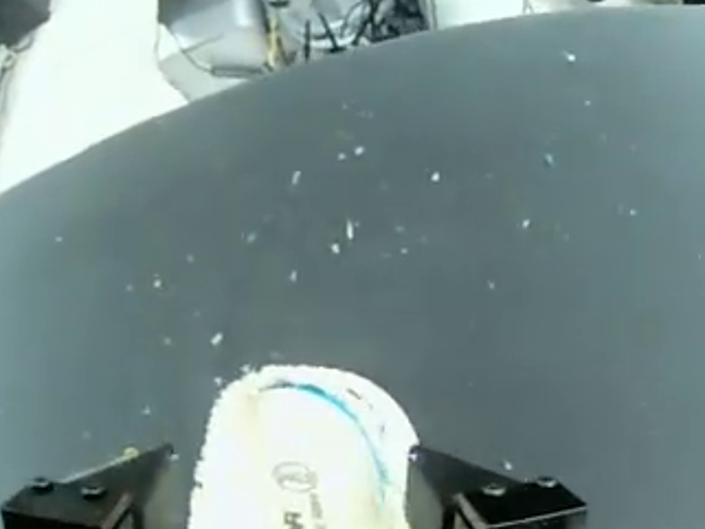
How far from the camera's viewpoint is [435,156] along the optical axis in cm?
20.4

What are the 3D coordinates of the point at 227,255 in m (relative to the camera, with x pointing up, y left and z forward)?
(0.004, 0.058, 0.210)

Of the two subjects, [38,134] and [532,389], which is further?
[38,134]

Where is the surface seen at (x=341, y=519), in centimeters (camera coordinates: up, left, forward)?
(-8.4, 0.2, 13.8)

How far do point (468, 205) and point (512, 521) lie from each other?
0.144 m

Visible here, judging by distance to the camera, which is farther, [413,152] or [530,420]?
[413,152]

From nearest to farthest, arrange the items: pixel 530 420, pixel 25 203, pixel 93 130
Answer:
pixel 530 420 → pixel 25 203 → pixel 93 130

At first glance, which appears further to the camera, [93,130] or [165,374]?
[93,130]

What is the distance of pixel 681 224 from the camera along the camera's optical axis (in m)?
0.176

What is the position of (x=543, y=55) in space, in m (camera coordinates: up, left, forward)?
(0.107, -0.100, 0.207)

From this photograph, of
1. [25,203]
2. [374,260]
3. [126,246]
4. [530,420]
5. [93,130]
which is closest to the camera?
[530,420]

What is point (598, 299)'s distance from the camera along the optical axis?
176 millimetres

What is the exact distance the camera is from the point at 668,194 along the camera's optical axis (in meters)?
0.180

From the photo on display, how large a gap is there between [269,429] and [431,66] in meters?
0.182

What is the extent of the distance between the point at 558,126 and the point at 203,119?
0.181m

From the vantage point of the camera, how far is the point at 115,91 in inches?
48.93

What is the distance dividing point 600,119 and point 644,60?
0.057 m

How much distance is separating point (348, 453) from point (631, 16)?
27.1 centimetres

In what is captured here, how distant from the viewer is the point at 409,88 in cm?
21.5

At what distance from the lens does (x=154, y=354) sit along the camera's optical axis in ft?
0.673

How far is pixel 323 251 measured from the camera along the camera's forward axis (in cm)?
20.2

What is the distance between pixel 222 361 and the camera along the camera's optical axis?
0.198 meters

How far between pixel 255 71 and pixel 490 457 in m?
0.933
